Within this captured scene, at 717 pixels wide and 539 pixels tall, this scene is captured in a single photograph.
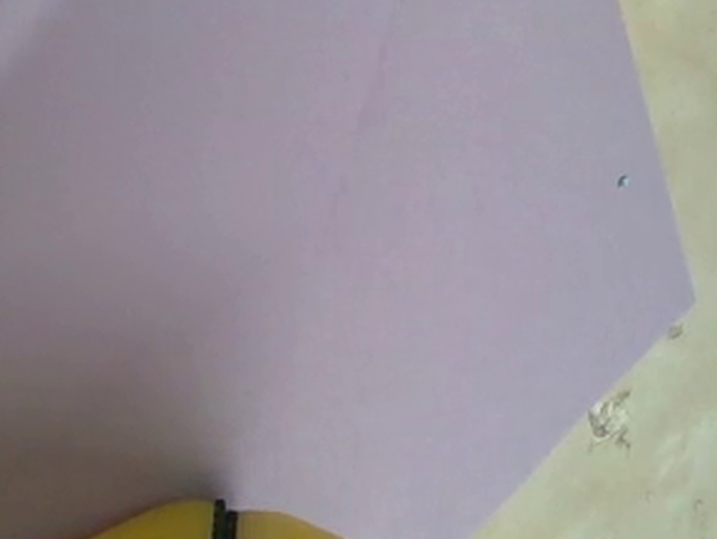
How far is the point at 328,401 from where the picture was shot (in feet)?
0.34

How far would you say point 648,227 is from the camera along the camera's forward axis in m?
0.13

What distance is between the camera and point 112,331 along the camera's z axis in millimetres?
86

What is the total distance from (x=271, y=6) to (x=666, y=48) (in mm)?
61

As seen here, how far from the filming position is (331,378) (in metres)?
0.10

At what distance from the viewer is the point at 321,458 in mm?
104

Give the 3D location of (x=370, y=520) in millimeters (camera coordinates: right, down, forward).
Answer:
(1, 27, 111)

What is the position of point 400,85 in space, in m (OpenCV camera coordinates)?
(0.004, -0.019, 0.102)

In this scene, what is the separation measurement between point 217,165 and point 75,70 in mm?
17

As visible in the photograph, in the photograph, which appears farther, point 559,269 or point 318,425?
point 559,269

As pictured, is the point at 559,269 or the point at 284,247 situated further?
the point at 559,269

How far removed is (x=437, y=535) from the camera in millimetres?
118

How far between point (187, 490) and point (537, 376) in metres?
0.05

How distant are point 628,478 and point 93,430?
81 millimetres

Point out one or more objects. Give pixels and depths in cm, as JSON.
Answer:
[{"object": "sheet", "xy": [259, 202], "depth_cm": 9.4}]

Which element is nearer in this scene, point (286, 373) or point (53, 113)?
point (53, 113)

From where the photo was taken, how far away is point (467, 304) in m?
0.11

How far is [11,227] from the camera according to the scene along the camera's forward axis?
78 mm
